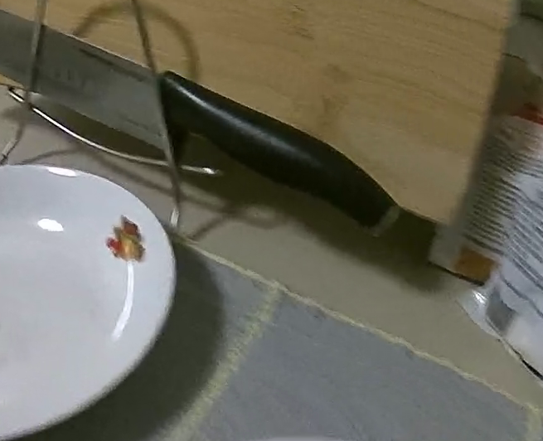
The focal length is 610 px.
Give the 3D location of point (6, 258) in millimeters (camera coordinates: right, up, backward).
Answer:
(-137, -18, -300)

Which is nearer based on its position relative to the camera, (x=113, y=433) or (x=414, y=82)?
(x=113, y=433)

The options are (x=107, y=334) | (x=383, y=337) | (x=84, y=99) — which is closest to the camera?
(x=107, y=334)

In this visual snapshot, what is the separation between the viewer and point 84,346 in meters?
0.261

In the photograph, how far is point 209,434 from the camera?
240 millimetres

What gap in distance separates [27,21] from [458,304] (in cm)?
28.3

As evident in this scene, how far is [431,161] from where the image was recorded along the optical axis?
0.922 ft

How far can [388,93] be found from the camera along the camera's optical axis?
28.0 centimetres

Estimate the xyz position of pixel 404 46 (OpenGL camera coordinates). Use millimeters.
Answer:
(64, 79, -272)

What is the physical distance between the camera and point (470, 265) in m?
0.325

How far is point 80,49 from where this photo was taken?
317 mm

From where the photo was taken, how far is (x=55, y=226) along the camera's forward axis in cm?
31.4

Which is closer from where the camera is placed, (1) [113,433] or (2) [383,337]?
(1) [113,433]

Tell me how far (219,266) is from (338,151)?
0.279ft

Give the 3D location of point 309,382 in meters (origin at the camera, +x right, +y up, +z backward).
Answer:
(0.018, -0.070, -0.267)

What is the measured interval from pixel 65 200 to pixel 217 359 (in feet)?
0.396

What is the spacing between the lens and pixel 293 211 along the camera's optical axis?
366 millimetres

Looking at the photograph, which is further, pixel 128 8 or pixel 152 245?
pixel 128 8

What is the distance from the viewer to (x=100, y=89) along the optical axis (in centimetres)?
32.4

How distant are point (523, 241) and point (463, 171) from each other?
0.140ft

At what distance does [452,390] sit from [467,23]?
0.162 metres

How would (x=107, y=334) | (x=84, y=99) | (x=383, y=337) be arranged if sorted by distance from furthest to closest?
(x=84, y=99), (x=383, y=337), (x=107, y=334)

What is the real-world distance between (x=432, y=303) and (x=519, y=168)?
0.274 ft
